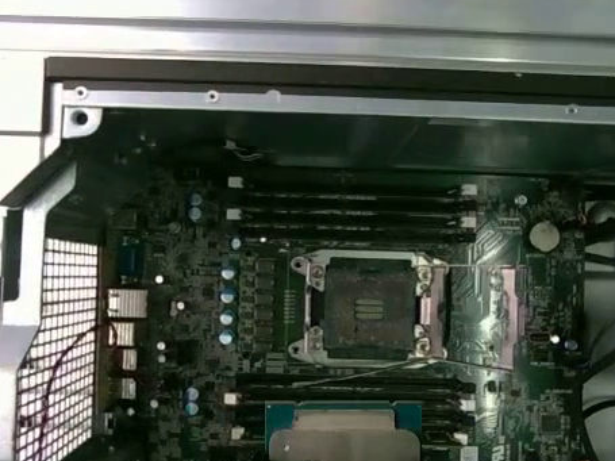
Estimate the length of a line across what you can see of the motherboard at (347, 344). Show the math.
Real span ≈ 29.8 cm
Endpoints: (114, 332), (580, 356)
Span in the image = √((580 - 114)² + (356 - 332)²) = 467 px
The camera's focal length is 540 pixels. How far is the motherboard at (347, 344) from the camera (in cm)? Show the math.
Distance from the camera = focal length · real span / span in the image = 540 · 29.8 / 467 = 34.5 cm
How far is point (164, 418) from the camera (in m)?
0.347
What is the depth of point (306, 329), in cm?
34.5
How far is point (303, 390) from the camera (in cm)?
34.7
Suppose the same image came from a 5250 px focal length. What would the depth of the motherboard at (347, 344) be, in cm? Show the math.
Distance from the camera = focal length · real span / span in the image = 5250 · 29.8 / 467 = 335.0 cm
